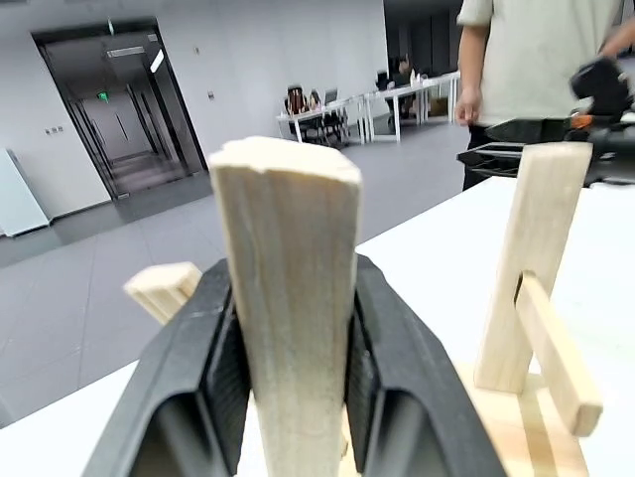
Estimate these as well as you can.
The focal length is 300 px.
- depth to pixel column 555, row 210: 171 mm
- pixel column 519, row 24 to pixel column 524, row 178 straight line: 1106 mm
- pixel column 303, row 341 distance from viewpoint: 66 mm
- point-to-point distance pixel column 229, row 287–pixel column 303, row 341: 21 mm
- sensor-to-pixel column 519, row 24 distance: 907 mm
